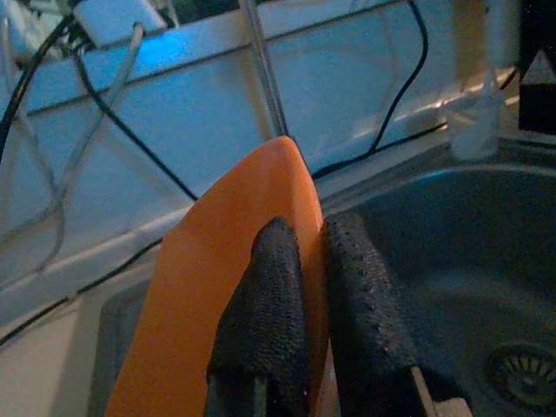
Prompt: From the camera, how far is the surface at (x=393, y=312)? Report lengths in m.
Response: 0.061 metres

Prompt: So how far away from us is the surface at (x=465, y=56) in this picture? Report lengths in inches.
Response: 21.2 inches

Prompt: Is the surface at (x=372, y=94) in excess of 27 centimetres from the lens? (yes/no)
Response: yes

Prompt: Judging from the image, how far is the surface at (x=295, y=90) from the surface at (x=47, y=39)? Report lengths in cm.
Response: 27.2 centimetres

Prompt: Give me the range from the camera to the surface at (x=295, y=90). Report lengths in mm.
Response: 461 millimetres

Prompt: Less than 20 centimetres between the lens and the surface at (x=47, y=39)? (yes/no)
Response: no

